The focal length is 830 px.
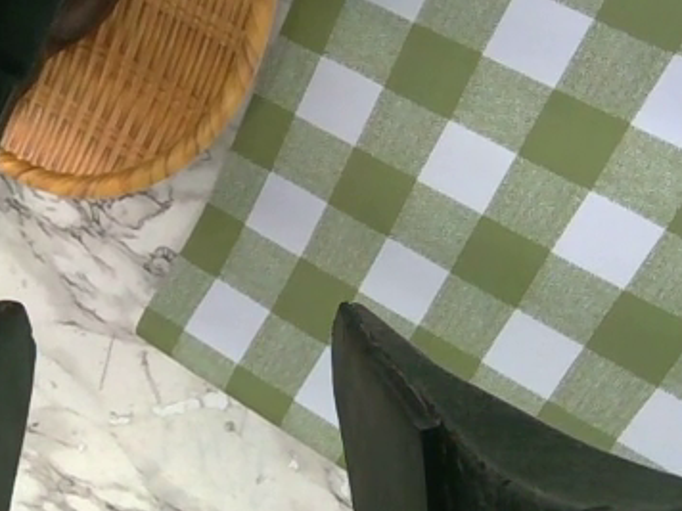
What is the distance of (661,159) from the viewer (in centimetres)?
27.2

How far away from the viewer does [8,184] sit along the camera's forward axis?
36.1cm

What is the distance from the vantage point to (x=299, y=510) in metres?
0.357

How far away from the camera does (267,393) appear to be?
0.318 m

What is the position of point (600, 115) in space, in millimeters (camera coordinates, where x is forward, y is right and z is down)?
(274, 80, -44)

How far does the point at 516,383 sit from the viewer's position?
0.308 metres

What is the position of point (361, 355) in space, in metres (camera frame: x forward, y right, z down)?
(0.121, 0.002, 0.014)

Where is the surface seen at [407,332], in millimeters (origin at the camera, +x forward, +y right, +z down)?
(315, 23, 28)

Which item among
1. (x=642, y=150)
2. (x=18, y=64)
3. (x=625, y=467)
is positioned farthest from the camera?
(x=642, y=150)

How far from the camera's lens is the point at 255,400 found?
0.320 m

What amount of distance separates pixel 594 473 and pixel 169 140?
0.828 feet

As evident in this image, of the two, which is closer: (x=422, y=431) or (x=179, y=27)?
(x=422, y=431)

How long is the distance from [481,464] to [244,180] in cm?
25.0

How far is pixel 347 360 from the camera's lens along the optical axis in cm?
13.1

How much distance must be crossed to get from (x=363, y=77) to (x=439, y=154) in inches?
1.48

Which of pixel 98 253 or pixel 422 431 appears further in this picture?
pixel 98 253

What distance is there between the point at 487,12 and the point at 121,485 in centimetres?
26.6

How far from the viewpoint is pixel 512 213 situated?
0.291m

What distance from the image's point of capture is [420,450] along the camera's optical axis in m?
0.087

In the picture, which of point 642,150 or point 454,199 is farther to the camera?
point 454,199

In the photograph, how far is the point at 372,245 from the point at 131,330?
0.396ft

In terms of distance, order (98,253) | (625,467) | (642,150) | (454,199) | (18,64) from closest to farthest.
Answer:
(625,467), (18,64), (642,150), (454,199), (98,253)

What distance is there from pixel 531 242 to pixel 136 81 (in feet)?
0.510
